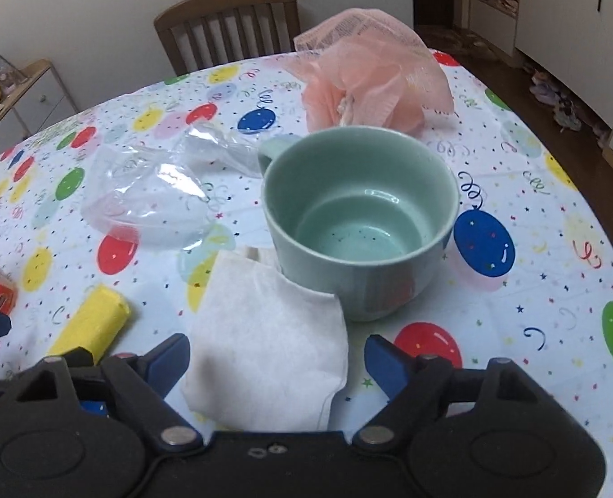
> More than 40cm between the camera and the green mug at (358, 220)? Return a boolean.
False
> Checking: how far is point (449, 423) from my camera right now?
About 6.2cm.
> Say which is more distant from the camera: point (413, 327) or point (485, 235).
Point (485, 235).
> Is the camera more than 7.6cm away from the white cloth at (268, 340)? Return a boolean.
True
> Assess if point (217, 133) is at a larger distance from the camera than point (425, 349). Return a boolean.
True
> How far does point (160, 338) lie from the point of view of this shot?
About 18.6cm.
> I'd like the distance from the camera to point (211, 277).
About 18.8cm.
